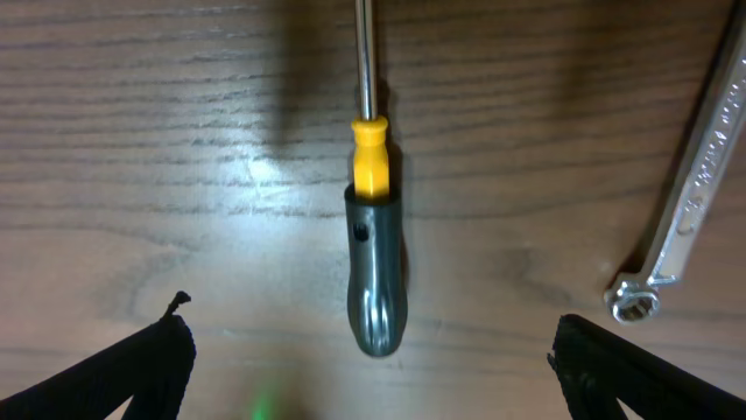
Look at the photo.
Scanning the picture left to right like English text, which would you reach first, the polished steel wrench @ x=633, y=299 or the screwdriver @ x=377, y=293?
(a) the polished steel wrench (b) the screwdriver
(b) the screwdriver
After a horizontal mirror of the image, is the screwdriver @ x=377, y=293 found to the left or right of the polished steel wrench @ x=633, y=299?
(a) left (b) right
(b) right
